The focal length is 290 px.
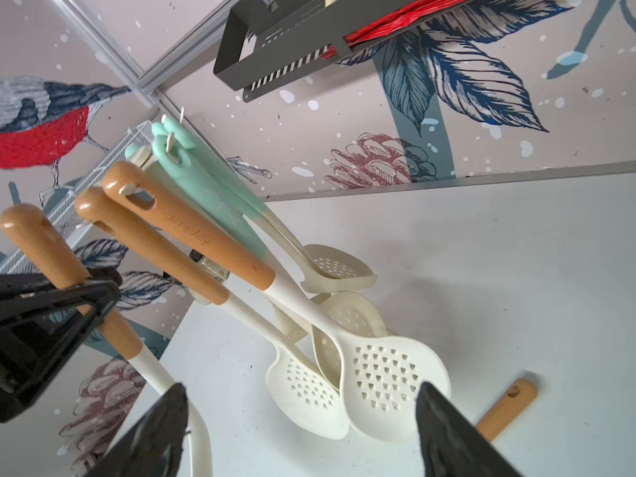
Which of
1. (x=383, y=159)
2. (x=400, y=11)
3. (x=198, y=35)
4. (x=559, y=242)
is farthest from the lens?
(x=383, y=159)

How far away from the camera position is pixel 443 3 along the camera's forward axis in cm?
26.1

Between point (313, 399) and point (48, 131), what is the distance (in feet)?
2.383

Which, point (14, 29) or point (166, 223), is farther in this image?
point (14, 29)

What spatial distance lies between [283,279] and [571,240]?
0.410 m

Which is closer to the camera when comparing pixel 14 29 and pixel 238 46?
pixel 238 46

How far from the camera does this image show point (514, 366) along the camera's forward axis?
1.216 feet

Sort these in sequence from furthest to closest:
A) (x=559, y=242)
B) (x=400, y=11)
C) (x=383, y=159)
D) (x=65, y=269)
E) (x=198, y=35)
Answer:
1. (x=383, y=159)
2. (x=198, y=35)
3. (x=559, y=242)
4. (x=400, y=11)
5. (x=65, y=269)

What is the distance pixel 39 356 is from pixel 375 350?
0.263m

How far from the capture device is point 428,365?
0.282 m

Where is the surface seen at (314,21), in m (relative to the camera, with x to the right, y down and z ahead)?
(-0.004, -0.210, 0.296)

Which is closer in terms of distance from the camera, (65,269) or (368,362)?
(65,269)

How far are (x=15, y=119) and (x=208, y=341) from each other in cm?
58.1

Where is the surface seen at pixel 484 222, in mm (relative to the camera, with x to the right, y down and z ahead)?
(269, -24, 491)

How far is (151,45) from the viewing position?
612 millimetres

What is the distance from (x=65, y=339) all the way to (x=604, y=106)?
659mm

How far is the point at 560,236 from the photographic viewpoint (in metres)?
0.426

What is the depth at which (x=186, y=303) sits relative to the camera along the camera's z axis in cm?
82.6

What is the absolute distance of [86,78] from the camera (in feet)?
2.028

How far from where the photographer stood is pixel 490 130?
51.6 cm

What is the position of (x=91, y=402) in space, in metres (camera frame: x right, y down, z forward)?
(-0.532, 0.358, 0.651)

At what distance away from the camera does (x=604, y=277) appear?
0.377m

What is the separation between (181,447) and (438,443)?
8.1 centimetres
